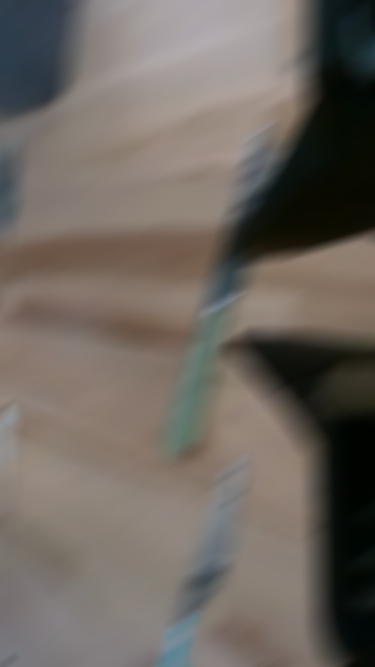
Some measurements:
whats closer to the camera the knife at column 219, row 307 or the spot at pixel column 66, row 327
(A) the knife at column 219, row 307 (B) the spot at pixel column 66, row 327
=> (A) the knife at column 219, row 307
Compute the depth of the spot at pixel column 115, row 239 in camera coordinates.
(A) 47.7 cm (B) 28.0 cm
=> (B) 28.0 cm
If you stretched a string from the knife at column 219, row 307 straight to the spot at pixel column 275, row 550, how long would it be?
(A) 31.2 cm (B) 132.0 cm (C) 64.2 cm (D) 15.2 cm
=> (D) 15.2 cm
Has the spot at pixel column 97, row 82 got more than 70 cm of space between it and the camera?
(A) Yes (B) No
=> (B) No
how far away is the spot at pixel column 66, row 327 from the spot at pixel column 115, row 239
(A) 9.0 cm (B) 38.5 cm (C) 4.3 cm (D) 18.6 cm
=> (A) 9.0 cm
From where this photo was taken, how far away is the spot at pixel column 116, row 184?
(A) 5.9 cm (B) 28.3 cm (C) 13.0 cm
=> (B) 28.3 cm
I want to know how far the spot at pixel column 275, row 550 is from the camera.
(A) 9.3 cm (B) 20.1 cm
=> (B) 20.1 cm
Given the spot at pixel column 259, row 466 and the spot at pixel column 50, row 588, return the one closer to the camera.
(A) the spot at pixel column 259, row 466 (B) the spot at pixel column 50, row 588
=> (A) the spot at pixel column 259, row 466
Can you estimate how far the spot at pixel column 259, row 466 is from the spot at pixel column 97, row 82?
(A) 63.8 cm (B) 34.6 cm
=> (B) 34.6 cm
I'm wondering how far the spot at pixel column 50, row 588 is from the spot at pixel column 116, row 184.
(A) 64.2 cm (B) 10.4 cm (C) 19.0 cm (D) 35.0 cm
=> (D) 35.0 cm
